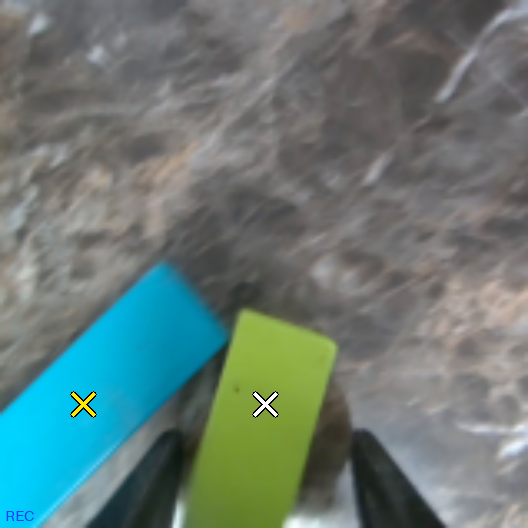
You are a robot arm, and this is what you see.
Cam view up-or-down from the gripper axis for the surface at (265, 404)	up
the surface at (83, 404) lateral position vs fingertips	5 centimetres to the left
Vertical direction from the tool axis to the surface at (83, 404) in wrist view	up
